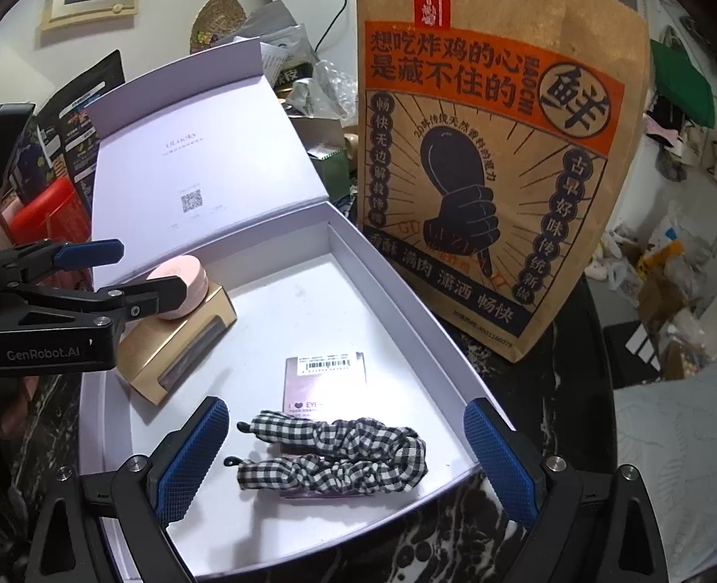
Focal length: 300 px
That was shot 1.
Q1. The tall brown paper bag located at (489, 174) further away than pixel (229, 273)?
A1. no

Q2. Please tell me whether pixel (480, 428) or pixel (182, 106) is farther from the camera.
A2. pixel (182, 106)

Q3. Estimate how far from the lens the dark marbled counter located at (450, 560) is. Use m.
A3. 0.108 m

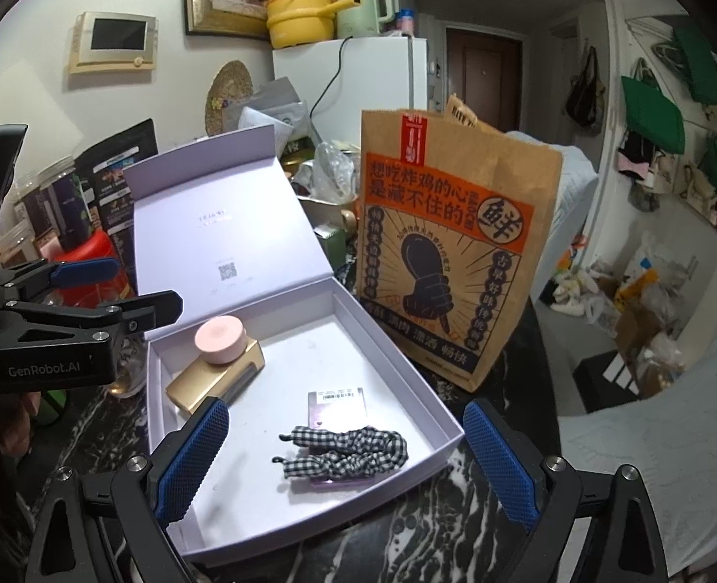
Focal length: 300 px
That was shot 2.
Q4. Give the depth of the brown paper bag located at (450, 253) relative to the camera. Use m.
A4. 0.226 m

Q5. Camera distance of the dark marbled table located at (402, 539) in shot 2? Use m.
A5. 0.166 m

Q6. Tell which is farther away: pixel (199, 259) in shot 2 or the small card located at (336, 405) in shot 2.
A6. pixel (199, 259) in shot 2

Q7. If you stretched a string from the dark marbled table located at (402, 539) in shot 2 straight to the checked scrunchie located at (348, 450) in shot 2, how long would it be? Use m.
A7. 0.086 m

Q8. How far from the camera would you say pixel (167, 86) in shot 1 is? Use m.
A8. 0.236 m

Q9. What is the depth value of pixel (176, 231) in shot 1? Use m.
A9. 0.211 m

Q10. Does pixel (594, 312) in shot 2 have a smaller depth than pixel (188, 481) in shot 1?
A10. no

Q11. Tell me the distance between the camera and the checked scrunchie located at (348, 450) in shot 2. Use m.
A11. 0.195 m

